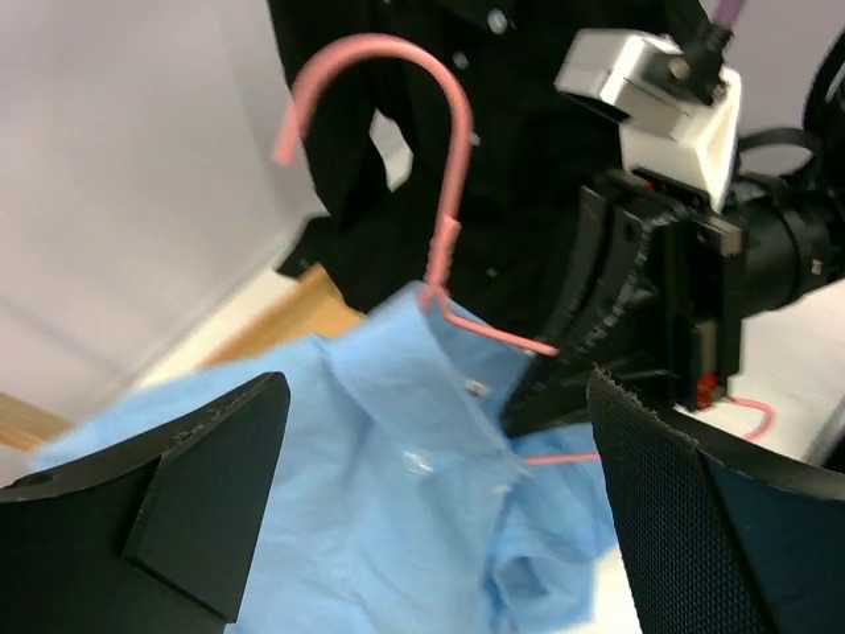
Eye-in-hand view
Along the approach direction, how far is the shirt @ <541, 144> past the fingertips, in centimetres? 38.1 centimetres ahead.
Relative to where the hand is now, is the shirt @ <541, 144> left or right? Right, judging by the image.
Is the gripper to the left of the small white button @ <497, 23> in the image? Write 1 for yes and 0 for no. 1
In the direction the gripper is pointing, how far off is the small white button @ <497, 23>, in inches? About 12.1 inches, forward only.
